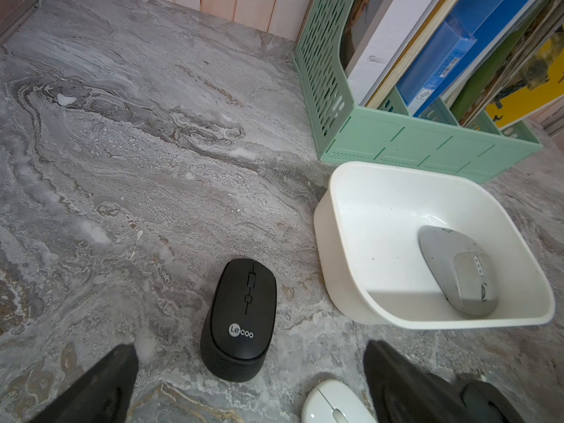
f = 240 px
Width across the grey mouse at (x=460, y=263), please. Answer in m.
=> 0.064 meters
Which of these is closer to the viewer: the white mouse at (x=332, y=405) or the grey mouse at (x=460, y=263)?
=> the white mouse
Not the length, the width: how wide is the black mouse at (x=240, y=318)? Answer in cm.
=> 5.5 centimeters
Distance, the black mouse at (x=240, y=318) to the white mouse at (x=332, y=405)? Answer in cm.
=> 10.0 centimeters
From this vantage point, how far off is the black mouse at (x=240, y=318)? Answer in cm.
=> 19.7 centimeters
